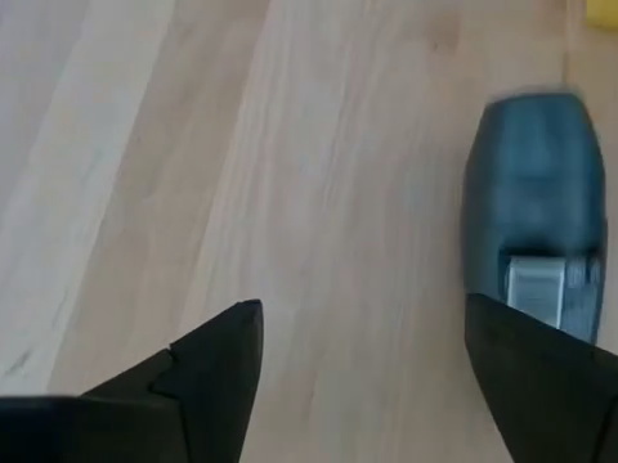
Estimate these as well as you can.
1. What's the depth of pixel <314, 364> in this frame? I need it in centimeters. A rough figure will do. Leave out the unit.
16
2. What's the depth of pixel <49, 58> in this frame? I need it in centimeters. A rough figure will do. Leave out the unit.
21
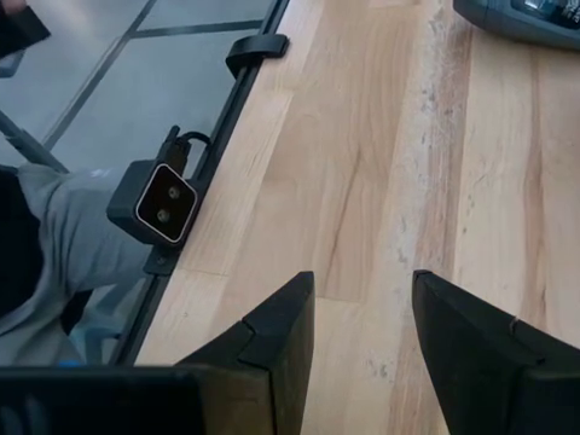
3. What's the depth of pixel <329, 187> in this frame? I need it in centimeters. A rough figure will do. Leave out the unit.
27
4. What's the depth of pixel <96, 219> in this frame? I need it in centimeters. A rough figure will do. Leave out the unit.
69
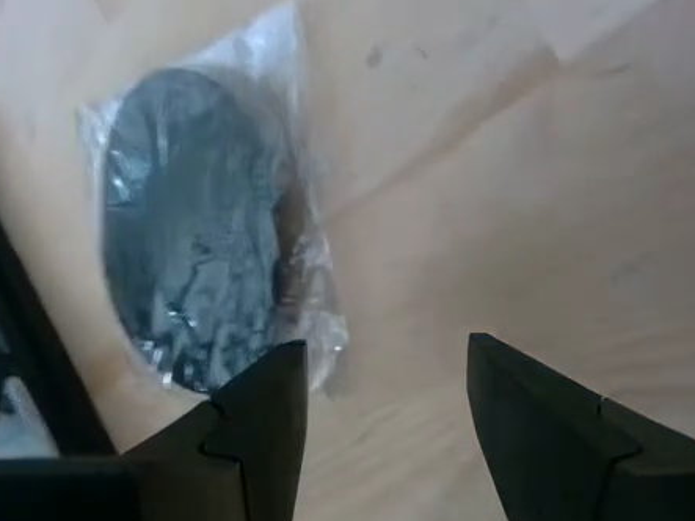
5. What's the depth of pixel <361, 22> in this frame? I need it in centimeters. A rough figure will do. Leave out the unit.
11
6. What's the depth of pixel <372, 212> in this frame? I need it in centimeters. A rough figure will do. Leave out the unit.
12
